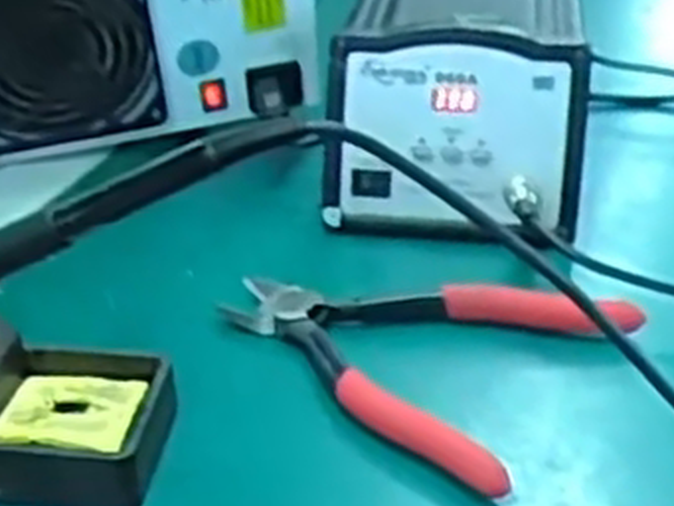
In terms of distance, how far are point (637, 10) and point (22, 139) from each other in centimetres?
137.9

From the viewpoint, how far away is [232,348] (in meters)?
0.553

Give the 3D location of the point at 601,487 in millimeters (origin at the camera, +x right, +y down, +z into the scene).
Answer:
(97, 86, 464)

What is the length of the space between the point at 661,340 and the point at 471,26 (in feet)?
0.597

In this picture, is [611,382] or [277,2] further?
[277,2]

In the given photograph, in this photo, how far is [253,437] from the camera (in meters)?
0.482

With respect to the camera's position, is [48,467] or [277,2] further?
[277,2]

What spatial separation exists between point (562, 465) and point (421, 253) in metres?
0.197

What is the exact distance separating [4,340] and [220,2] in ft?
0.927

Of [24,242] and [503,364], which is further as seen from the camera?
[503,364]

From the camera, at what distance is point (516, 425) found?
50.6cm

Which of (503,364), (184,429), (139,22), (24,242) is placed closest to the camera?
(24,242)

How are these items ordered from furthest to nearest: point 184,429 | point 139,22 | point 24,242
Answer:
point 139,22, point 184,429, point 24,242

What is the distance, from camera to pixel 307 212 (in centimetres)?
68.1

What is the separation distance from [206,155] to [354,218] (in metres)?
0.243

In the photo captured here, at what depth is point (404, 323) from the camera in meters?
0.571

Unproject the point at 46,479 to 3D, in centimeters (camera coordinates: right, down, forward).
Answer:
(-10.4, 8.1, 44.3)

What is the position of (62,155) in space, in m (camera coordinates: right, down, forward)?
(-0.164, -0.058, 0.727)

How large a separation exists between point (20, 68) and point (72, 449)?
0.977 ft

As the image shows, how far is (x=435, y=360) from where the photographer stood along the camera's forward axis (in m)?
0.552

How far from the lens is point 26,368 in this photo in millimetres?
502

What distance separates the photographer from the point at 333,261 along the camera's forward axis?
26.07 inches

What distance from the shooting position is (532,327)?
0.564 meters
